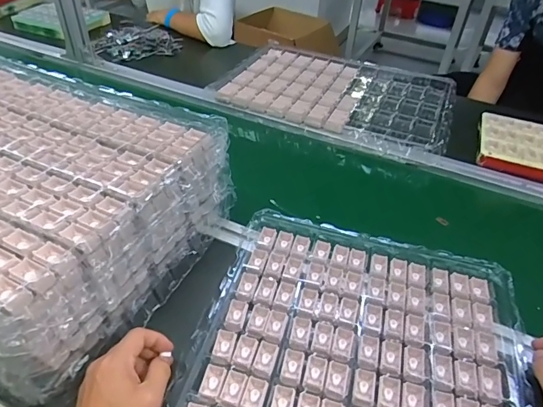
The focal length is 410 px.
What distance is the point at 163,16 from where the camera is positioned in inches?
48.45

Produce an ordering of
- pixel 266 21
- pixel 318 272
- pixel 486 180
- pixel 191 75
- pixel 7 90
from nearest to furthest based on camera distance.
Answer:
pixel 318 272 < pixel 7 90 < pixel 486 180 < pixel 191 75 < pixel 266 21

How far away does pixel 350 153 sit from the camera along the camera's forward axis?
2.679 feet

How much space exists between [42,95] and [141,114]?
167 mm

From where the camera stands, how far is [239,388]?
0.429 metres

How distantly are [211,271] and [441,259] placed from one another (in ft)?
1.031

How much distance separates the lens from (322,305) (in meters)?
0.508

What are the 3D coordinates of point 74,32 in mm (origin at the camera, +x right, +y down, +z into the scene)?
(-476, -414, 993)

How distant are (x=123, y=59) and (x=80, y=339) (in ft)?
2.744

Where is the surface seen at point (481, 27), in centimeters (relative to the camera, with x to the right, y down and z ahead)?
(126.3, -105.8, 247.9)

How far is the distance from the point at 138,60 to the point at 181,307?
2.587 feet

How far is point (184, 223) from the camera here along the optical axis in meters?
0.544

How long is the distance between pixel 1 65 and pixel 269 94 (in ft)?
1.647

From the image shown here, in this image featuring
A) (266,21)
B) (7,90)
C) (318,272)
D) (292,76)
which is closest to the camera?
(318,272)

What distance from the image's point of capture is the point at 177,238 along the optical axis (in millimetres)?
537

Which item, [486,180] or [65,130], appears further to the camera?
[486,180]

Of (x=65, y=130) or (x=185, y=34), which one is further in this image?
(x=185, y=34)

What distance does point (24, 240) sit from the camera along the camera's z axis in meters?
0.403

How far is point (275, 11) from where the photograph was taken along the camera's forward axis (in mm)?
2647

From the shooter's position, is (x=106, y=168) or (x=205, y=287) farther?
(x=205, y=287)

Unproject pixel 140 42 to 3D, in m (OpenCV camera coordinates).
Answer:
(-0.353, -0.434, 1.106)

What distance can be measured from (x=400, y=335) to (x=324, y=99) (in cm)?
58.4

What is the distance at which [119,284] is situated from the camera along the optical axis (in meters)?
0.448
